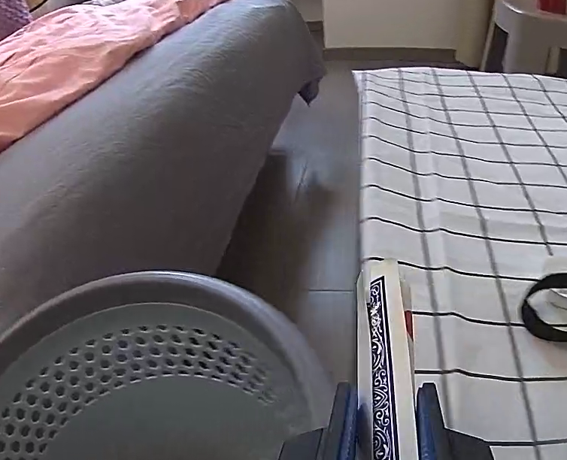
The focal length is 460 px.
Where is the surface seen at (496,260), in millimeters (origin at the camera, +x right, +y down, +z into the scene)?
(139, 18, 280)

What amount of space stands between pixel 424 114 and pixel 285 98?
0.611 meters

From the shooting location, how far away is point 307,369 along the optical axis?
0.212 meters

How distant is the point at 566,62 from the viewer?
0.959 metres

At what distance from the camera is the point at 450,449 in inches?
3.11

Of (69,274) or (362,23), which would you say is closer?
(69,274)

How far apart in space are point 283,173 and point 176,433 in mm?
1018

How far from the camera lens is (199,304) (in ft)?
0.920

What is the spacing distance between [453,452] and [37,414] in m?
0.317

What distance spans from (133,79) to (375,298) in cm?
58.4

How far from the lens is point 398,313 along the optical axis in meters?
0.125

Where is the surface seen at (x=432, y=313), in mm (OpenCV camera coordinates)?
(82, 45, 243)

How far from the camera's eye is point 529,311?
9.06 inches

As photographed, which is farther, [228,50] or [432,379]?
[228,50]

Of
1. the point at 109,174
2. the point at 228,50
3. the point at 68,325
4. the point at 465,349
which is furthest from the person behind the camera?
the point at 228,50

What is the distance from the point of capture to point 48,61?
58.8cm

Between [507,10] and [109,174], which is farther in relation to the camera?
[507,10]

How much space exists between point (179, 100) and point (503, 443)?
0.562m

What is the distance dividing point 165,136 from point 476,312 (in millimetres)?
438

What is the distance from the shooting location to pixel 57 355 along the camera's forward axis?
295 millimetres

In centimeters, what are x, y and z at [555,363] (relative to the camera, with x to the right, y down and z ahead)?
(14.8, 7.1, 21.4)

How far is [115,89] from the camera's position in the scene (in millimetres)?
581

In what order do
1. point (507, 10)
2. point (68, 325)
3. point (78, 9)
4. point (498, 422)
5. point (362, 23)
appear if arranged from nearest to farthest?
1. point (498, 422)
2. point (68, 325)
3. point (507, 10)
4. point (78, 9)
5. point (362, 23)
